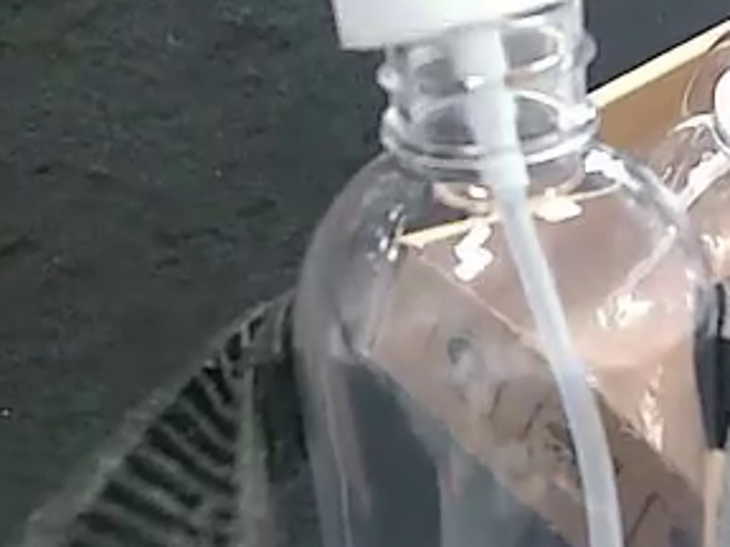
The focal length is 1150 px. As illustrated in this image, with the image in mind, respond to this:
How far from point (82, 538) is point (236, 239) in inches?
7.92

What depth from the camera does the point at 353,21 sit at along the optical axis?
10.2 cm

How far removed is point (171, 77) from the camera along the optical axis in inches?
12.96

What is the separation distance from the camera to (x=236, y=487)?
109mm

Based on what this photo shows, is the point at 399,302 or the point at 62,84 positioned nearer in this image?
the point at 399,302

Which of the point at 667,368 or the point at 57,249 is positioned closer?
the point at 667,368

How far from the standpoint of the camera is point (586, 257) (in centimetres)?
10.8

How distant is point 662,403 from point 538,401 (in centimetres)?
1.3

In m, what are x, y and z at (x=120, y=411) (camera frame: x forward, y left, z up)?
(0.262, 0.052, -0.029)

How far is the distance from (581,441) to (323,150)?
0.220 m

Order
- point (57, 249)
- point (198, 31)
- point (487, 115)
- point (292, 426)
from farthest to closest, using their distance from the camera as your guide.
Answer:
point (198, 31), point (57, 249), point (292, 426), point (487, 115)

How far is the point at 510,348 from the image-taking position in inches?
4.28

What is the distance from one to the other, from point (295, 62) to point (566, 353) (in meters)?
0.249

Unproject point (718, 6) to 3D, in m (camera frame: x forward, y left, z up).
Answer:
(0.413, -0.132, 0.100)

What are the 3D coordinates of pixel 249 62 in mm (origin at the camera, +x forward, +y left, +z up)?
(340, 34, 62)

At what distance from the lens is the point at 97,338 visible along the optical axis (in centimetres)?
27.3

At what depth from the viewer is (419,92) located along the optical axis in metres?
0.104

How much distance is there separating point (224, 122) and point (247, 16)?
50 millimetres

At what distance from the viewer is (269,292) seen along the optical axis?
288 mm

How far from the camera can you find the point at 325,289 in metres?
0.118

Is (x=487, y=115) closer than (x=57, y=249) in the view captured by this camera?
Yes

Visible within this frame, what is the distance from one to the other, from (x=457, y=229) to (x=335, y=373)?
0.066ft

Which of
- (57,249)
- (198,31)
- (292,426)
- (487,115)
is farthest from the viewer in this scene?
(198,31)
